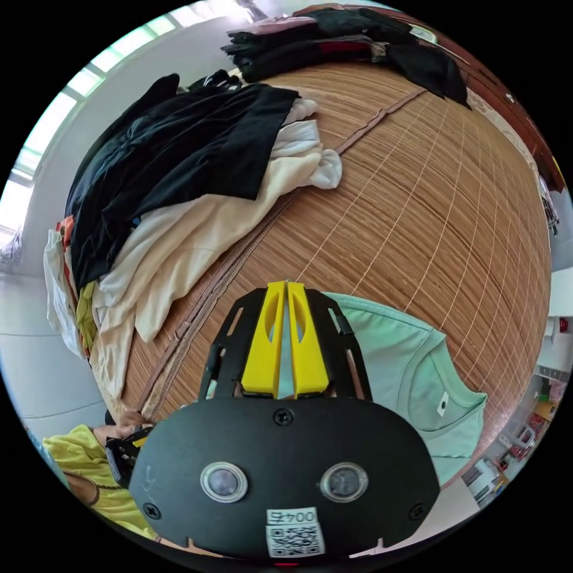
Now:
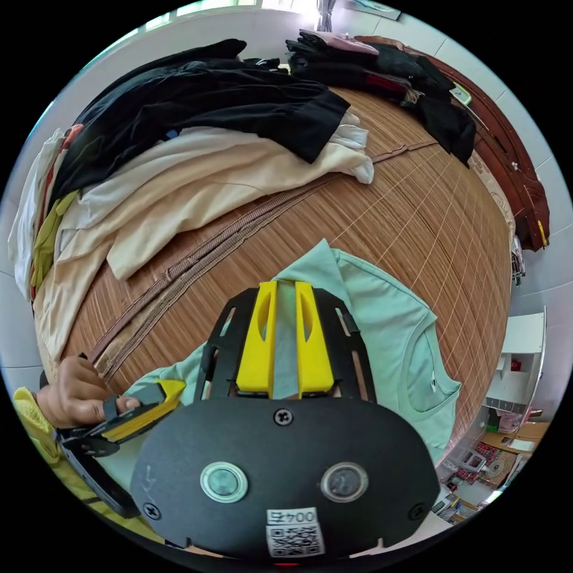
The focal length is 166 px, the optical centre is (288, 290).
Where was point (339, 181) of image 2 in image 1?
[299, 198]
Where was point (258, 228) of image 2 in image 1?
[226, 286]
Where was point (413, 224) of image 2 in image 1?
[407, 215]
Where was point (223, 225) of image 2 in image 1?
[201, 288]
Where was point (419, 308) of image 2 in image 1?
[415, 334]
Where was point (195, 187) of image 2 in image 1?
[172, 260]
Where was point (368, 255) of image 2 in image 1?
[342, 283]
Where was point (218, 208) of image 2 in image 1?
[192, 276]
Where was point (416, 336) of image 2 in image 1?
[416, 362]
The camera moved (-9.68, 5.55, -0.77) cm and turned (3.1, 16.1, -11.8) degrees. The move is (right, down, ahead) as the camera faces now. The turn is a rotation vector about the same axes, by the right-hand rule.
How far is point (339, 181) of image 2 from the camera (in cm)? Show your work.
Same point in image 1: (299, 198)
Lens distortion: too large to triangulate
Depth by eye ≈ 21.4 cm
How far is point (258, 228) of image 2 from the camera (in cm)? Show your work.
Same point in image 1: (226, 286)
Lens distortion: small
With the camera's turn undone = (226, 286) rotated by (-3.1, -16.1, 11.8) degrees = (167, 275)
Parallax in x = 167 − 258 = -91 px
Pixels from centre = 167 − 288 = -121 px
Depth = (focal length × move right − pixels from centre × move ahead) ÷ parallax = (166 × (-9.68) − (-121) × (-0.77)) ÷ (-91) = (-1606.88 − 93.17) ÷ (-91) = -1700.05 ÷ (-91) = 18.7 cm
